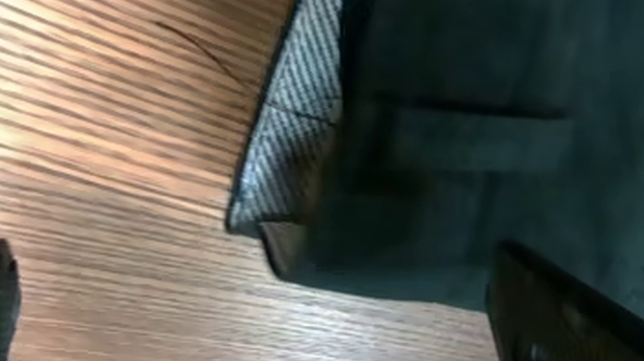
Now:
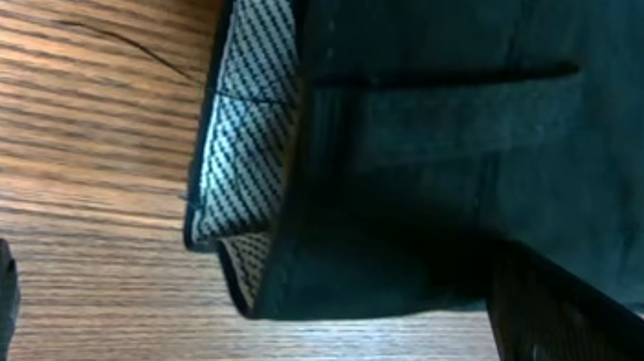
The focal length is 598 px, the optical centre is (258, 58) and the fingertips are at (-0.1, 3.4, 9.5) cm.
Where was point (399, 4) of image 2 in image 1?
[425, 47]
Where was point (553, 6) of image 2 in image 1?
[551, 63]
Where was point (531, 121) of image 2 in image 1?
[527, 151]
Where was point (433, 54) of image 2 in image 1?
[454, 87]
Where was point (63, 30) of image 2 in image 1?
[152, 36]
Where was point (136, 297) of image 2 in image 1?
[172, 274]
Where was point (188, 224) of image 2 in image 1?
[228, 212]
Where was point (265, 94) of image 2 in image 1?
[306, 110]
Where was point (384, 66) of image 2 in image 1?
[416, 91]
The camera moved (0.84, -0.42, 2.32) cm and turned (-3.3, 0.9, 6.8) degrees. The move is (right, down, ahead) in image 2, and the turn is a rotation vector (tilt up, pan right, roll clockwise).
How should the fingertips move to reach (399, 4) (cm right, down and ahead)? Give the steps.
Same point in image 1: (425, 47)
Lens distortion: small, but there's too little parallax to triangulate reliably
Estimated depth ≈ 11.2 cm
Right of the camera = (x − centre x) × depth ÷ focal length = (399 − 258) × 11.2 ÷ 598 = 2.6 cm
Down from the camera = (y − centre y) × depth ÷ focal length = (4 − 58) × 11.2 ÷ 598 = -1.0 cm
Offset = (right, down, depth) − fingertips = (2.6, -1.0, 11.2) − (-0.1, 3.4, 9.5) = (2.7, -4.4, 1.7) cm
Between the fingers? no
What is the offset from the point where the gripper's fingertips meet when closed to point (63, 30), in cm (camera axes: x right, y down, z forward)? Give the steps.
Same point in image 1: (152, 36)
Lens distortion: small
With the camera's turn undone = (152, 36) rotated by (3.3, -0.9, -6.8) degrees = (138, 15)
Shift in x = 138 − 63 = 75 px
Pixels from centre = 138 − 258 = -120 px
Depth = (focal length × move right − pixels from centre × move ahead) ÷ shift = (598 × 0.84 − (-120) × 2.32) ÷ 75 = (502.32 − (-278.4)) ÷ 75 = 780.72 ÷ 75 = 10.4 cm
Right of the camera = (x − centre x) × depth ÷ focal length = (63 − 258) × 10.4 ÷ 598 = -3.4 cm
Down from the camera = (y − centre y) × depth ÷ focal length = (30 − 58) × 10.4 ÷ 598 = -0.5 cm
Offset = (right, down, depth) − fingertips = (-3.4, -0.5, 10.4) − (-0.1, 3.4, 9.5) = (-3.3, -3.9, 0.9) cm
Between the fingers? no
